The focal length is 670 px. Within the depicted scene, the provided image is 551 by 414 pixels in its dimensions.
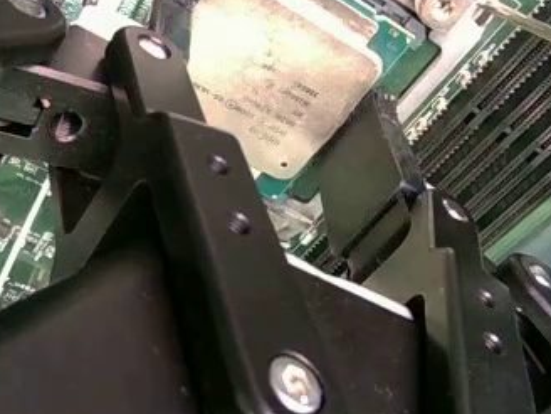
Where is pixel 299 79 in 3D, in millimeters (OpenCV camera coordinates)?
(5, -27, 143)

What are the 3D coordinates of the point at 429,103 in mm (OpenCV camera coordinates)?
(36, -24, 159)

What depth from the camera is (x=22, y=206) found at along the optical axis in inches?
6.93

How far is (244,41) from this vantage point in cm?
13.7

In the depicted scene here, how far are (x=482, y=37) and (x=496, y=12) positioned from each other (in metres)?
0.010

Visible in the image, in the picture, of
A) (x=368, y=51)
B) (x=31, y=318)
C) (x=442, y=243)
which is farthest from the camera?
(x=368, y=51)

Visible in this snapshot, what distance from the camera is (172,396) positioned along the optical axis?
67 millimetres

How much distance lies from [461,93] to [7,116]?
10.3 cm

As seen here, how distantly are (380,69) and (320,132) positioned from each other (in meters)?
0.020

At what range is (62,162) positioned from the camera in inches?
4.40

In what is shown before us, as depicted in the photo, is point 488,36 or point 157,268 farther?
point 488,36

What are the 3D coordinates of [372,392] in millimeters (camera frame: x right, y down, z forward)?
(12, 23, 83)

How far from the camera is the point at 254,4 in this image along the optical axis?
132mm

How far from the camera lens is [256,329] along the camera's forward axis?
7.0cm

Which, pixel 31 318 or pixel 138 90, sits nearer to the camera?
pixel 31 318

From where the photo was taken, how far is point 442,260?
0.351 ft

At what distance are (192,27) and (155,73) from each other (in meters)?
0.031

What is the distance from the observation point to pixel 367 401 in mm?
82

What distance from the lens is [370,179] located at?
0.458 ft

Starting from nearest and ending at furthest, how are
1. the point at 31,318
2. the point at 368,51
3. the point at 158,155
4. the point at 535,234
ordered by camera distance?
the point at 31,318 < the point at 158,155 < the point at 368,51 < the point at 535,234

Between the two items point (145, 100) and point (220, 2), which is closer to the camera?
point (145, 100)
